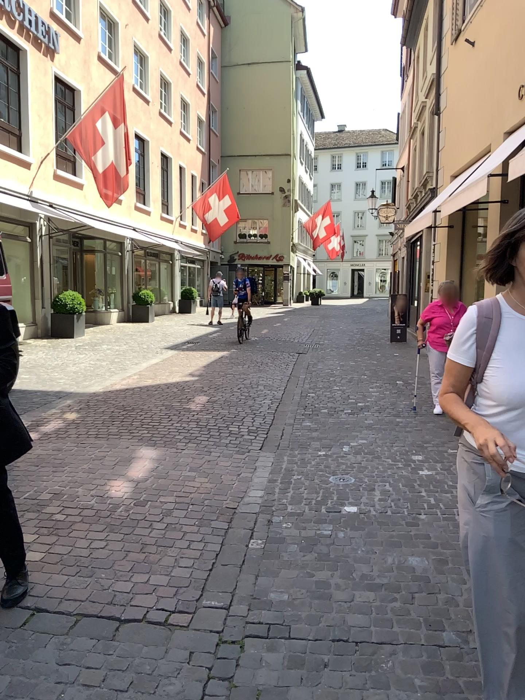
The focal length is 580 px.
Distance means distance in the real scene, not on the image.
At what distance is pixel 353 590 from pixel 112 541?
1.40m

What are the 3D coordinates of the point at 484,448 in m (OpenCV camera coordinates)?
(0.62, 0.28, 1.65)

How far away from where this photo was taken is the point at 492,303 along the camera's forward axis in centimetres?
180

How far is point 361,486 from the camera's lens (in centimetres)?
430

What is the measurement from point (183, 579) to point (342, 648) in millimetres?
917

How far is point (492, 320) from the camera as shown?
1774 mm

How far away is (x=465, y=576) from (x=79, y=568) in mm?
1977

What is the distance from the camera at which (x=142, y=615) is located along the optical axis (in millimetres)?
2658

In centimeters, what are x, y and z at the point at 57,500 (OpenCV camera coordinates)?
(-138, 102, 390)

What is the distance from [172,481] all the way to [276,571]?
4.98ft

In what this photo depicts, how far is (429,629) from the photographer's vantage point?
255 centimetres

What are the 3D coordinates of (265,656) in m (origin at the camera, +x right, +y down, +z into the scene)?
(0.01, 1.27, 2.40)

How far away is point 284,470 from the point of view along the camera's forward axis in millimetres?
4695

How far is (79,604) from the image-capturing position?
272 cm

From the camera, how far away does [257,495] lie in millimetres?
4180

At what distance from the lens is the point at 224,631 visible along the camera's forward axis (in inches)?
101
